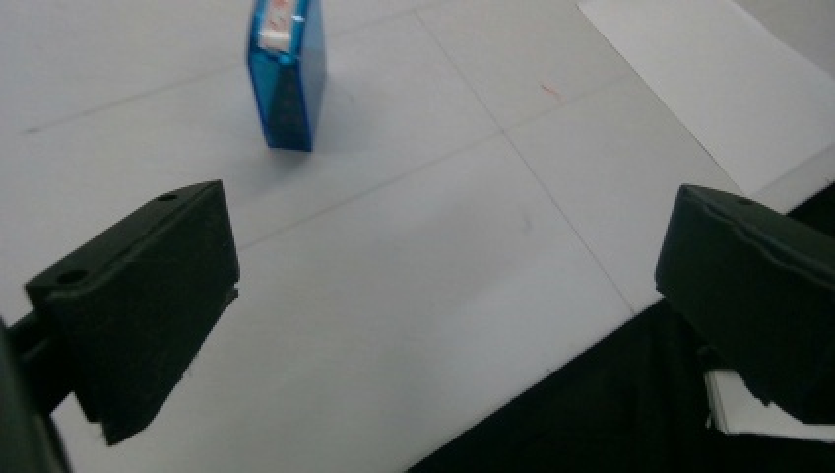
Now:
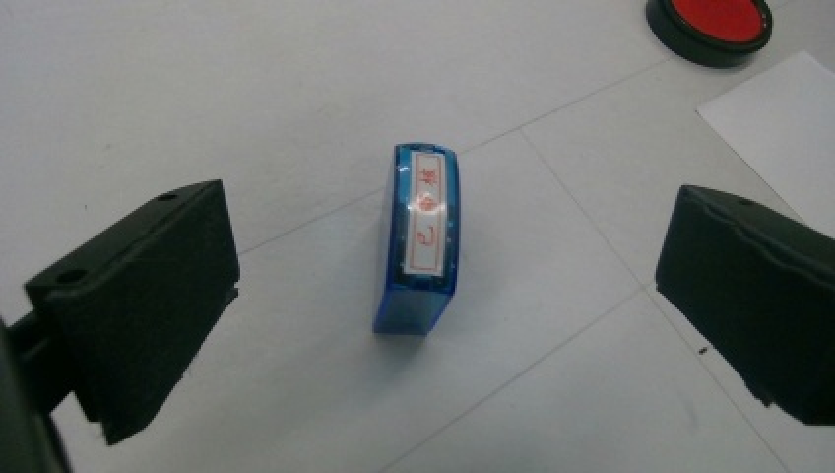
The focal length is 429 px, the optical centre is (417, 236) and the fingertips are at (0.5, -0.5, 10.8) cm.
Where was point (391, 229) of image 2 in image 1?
[253, 22]
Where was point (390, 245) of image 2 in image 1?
[251, 31]
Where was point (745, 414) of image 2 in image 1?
[574, 227]
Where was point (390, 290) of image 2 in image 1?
[251, 64]
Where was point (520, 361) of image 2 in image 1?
[388, 174]
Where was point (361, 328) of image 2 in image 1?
[259, 143]
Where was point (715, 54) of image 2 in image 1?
out of view
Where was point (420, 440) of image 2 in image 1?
[296, 221]
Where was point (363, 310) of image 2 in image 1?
[262, 131]
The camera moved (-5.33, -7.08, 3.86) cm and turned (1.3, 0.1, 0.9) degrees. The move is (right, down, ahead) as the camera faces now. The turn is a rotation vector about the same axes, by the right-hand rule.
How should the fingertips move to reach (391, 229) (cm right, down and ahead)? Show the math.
Match in image 1: (253, 22)
Lens distortion: small
With the camera's turn undone = (253, 22) rotated by (-1.3, -0.1, -0.9) degrees = (251, 36)
Parallax in y = 36 - 229 = -193 px
Pixels from centre = 36 - 236 = -200 px
Depth = (focal length * move down - pixels from centre * move ahead) / parallax = (429 * (-7.08) - (-200) * 3.86) / (-193) = (-3037.32 - (-772)) / (-193) = -2265.32 / (-193) = 11.7 cm
Right of the camera = (x - centre x) * depth / focal length = (391 - 417) * 11.7 / 429 = -0.7 cm
Down from the camera = (y - centre y) * depth / focal length = (229 - 236) * 11.7 / 429 = -0.2 cm
Offset = (right, down, depth) - fingertips = (-0.7, -0.2, 11.7) - (0.5, -0.5, 10.8) = (-1.2, 0.3, 0.9) cm
Would the fingertips close on that exact spot? maybe
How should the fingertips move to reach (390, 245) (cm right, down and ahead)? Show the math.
Match in image 1: (251, 31)
Lens distortion: small
With the camera's turn undone = (251, 31) rotated by (-1.3, -0.1, -0.9) degrees = (249, 45)
Parallax in y = 45 - 245 = -200 px
Pixels from centre = 45 - 236 = -191 px
Depth = (focal length * move down - pixels from centre * move ahead) / parallax = (429 * (-7.08) - (-191) * 3.86) / (-200) = (-3037.32 - (-737.26)) / (-200) = -2300.06 / (-200) = 11.5 cm
Right of the camera = (x - centre x) * depth / focal length = (390 - 417) * 11.5 / 429 = -0.7 cm
Down from the camera = (y - centre y) * depth / focal length = (245 - 236) * 11.5 / 429 = 0.2 cm
Offset = (right, down, depth) - fingertips = (-0.7, 0.2, 11.5) - (0.5, -0.5, 10.8) = (-1.2, 0.7, 0.7) cm
Would the fingertips close on that exact spot? yes
